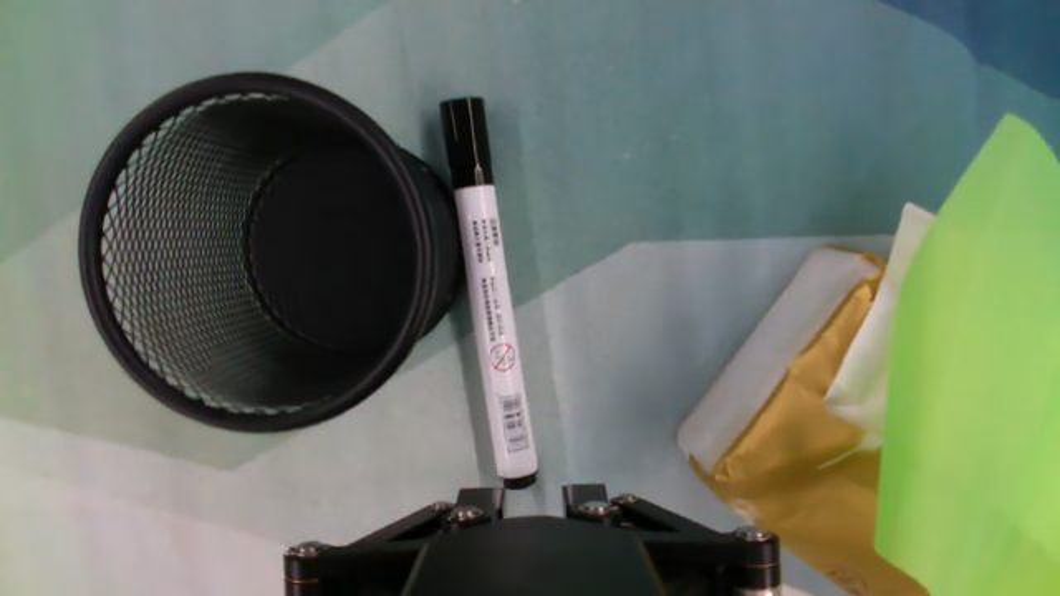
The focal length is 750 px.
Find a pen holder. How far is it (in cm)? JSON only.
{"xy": [270, 234], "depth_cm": 27.9}
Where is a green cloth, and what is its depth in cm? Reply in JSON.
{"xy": [969, 480], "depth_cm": 21.3}
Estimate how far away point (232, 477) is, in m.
0.293
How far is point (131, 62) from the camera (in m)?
0.278
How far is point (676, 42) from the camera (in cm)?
27.5
